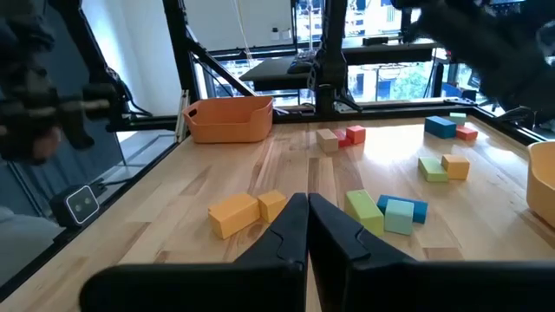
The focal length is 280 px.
**Question:** A person stands in front of the camera, facing it. Which of their hands, right or left, is nearer to the cube at (400, 211)?
**Answer:** left

**Question:** In the camera view, which side of the cube at (400, 211), right or left, faces toward the gripper?
**Answer:** left

**Question:** After a quarter turn to the right, which edge would the green block at (361, 208) be closer to, the bottom or top?
**Answer:** bottom

